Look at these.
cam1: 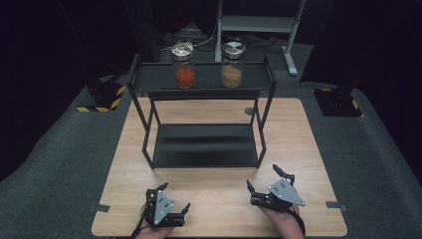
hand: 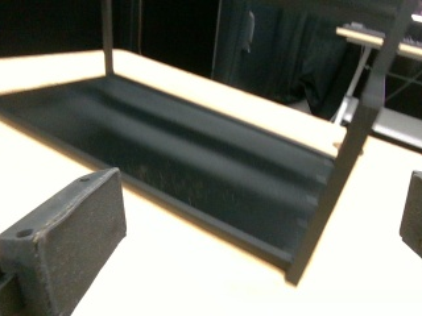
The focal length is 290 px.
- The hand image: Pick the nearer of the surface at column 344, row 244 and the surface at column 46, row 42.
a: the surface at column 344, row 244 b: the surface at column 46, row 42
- a
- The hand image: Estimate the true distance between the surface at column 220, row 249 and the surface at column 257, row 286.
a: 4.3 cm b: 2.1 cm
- a
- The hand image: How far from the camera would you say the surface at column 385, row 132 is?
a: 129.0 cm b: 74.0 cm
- a
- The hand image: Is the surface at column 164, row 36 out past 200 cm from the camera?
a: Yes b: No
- b
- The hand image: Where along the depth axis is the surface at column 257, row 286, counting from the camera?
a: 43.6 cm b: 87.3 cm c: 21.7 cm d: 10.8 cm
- c
